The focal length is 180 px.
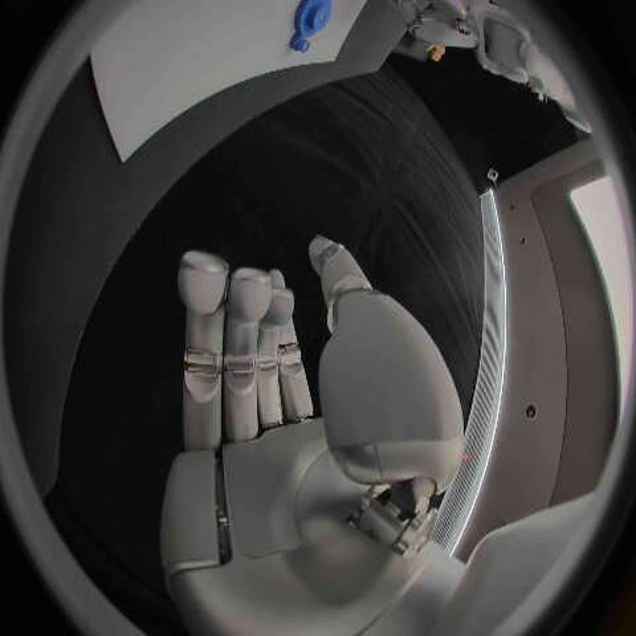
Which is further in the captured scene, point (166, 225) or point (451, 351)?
point (451, 351)

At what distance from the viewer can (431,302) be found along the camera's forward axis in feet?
3.084

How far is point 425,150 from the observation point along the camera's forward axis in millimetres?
1102

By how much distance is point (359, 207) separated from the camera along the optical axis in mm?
778

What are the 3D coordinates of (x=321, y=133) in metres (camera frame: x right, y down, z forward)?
(0.044, -0.748, 0.718)

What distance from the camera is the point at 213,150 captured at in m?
0.182

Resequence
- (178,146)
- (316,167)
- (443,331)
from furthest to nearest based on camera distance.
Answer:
(443,331), (316,167), (178,146)

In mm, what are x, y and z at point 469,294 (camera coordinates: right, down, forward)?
(1330, -159, 1164)

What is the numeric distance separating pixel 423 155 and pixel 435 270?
2.759ft

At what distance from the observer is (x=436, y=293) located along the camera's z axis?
968 millimetres

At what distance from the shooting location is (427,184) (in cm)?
103.2

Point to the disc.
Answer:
(308, 20)

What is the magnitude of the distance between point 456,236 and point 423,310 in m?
0.790

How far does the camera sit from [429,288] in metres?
0.943

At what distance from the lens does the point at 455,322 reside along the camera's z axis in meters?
1.043

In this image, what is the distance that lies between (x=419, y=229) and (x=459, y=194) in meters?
1.047

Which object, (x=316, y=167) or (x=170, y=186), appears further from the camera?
(x=316, y=167)

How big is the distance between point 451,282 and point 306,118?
4.065 feet
